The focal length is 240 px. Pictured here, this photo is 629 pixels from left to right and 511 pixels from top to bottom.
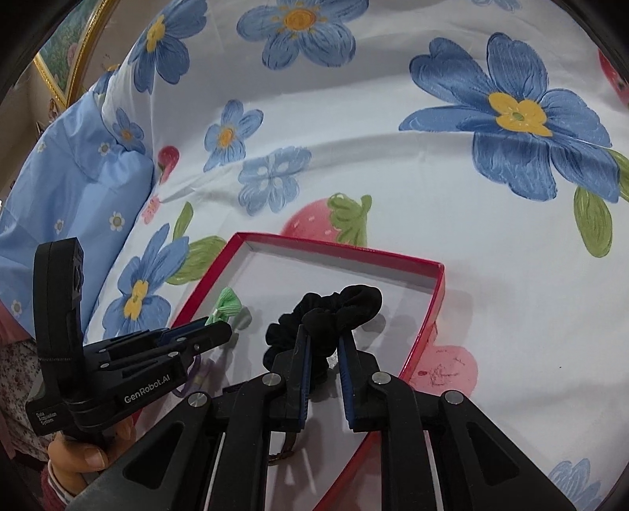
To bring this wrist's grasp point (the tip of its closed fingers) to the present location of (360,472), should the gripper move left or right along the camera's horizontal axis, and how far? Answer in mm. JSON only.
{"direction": "right", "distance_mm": 21}

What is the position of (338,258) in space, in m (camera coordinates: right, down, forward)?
(0.014, -0.009, 0.176)

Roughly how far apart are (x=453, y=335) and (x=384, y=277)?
60 mm

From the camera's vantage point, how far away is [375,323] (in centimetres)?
14.6

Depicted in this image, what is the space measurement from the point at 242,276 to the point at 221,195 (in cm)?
15.6

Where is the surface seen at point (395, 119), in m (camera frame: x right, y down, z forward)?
(0.086, -0.170, 0.226)

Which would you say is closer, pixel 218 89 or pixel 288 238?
pixel 288 238

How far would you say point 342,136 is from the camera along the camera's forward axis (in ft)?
0.761

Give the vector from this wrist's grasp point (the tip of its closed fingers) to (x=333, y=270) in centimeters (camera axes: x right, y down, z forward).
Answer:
(1.0, -3.6, 5.4)

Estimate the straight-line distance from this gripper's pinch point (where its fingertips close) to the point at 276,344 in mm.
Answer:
31

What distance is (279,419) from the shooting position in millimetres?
66

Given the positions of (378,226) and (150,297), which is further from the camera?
(150,297)

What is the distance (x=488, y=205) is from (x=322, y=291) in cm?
14.2

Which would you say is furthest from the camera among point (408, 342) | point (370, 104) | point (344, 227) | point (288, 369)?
point (370, 104)

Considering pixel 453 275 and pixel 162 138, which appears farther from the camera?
pixel 162 138

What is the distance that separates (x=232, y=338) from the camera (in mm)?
197

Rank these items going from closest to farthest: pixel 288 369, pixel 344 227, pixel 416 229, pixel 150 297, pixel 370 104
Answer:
1. pixel 288 369
2. pixel 416 229
3. pixel 344 227
4. pixel 370 104
5. pixel 150 297

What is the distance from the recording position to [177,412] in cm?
5.8

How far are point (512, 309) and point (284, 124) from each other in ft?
1.100

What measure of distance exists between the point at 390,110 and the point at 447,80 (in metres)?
0.091

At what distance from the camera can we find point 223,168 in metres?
0.324

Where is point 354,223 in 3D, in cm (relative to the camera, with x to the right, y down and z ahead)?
(2.8, -3.8, 19.1)

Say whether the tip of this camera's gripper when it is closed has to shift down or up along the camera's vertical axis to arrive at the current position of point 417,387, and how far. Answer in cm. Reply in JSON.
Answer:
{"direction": "down", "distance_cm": 2.8}

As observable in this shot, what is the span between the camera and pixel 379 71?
223 mm

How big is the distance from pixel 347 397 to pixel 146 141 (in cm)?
70.2

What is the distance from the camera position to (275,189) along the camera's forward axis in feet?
0.900

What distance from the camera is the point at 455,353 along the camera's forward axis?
0.369ft
